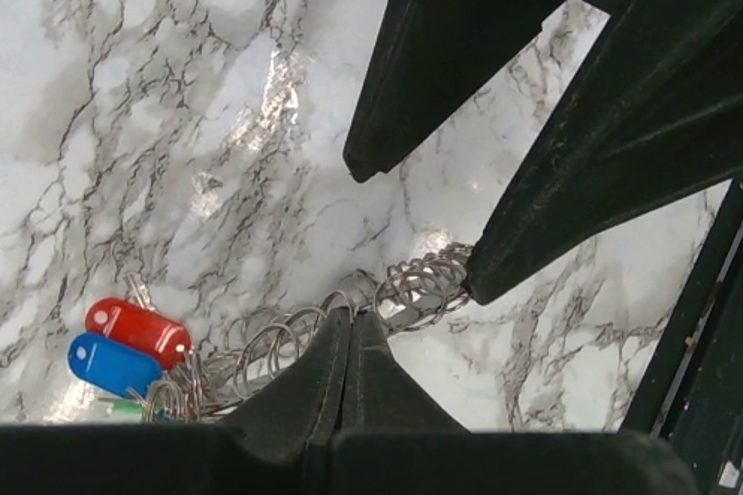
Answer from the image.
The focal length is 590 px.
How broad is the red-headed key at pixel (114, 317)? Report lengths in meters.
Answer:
Probably around 0.018m.
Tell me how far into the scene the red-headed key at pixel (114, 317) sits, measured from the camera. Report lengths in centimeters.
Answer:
Its depth is about 26.8cm.
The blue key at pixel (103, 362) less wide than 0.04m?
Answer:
Yes
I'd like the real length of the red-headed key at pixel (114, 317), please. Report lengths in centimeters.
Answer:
About 4.7cm, I think.
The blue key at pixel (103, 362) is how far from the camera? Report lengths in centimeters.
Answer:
I'd estimate 25.8cm.
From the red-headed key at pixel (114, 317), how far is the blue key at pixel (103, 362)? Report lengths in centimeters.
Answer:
They're about 2.1cm apart.
